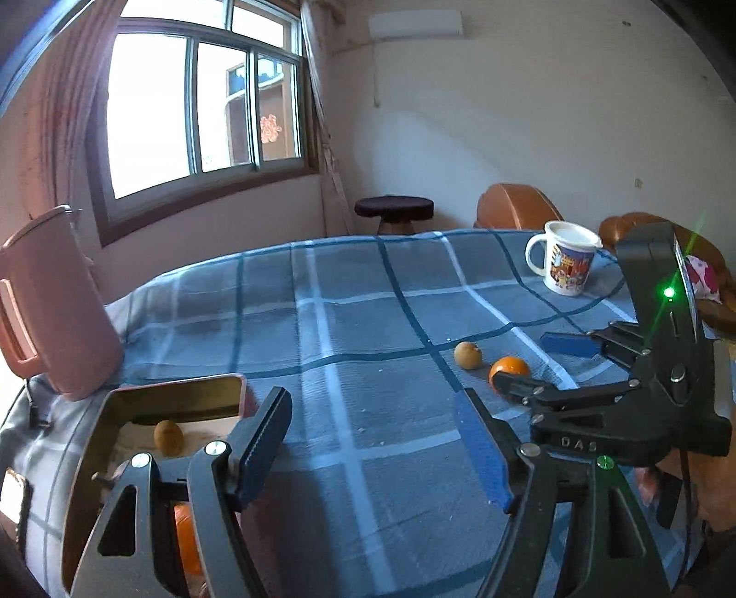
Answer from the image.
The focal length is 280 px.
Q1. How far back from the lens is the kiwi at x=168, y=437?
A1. roughly 163 millimeters

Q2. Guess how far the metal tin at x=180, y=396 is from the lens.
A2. roughly 189 millimeters

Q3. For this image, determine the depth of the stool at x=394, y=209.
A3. roughly 1975 millimeters

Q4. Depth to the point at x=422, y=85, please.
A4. roughly 1773 millimeters

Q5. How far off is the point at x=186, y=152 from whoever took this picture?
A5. roughly 1028 millimeters

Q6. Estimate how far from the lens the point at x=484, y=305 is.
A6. roughly 347 millimeters

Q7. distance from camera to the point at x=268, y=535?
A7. roughly 123 millimeters

